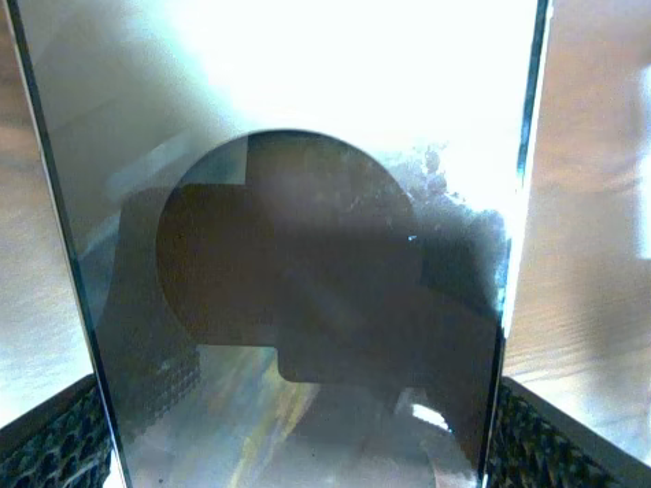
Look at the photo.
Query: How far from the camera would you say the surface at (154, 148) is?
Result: 7.2 cm
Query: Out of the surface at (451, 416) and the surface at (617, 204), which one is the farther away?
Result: The surface at (617, 204)
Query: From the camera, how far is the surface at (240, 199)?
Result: 7.6 cm
